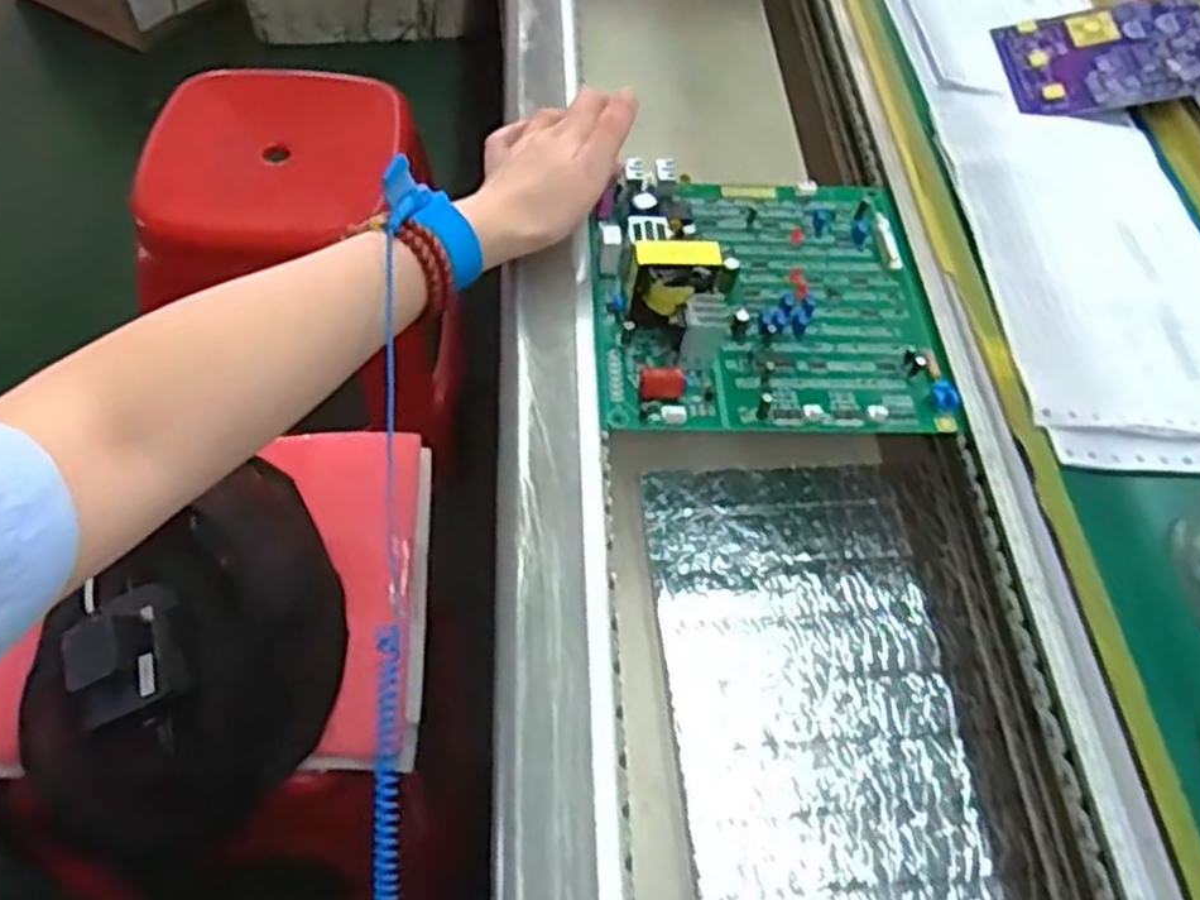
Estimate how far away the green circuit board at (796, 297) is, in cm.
50.2
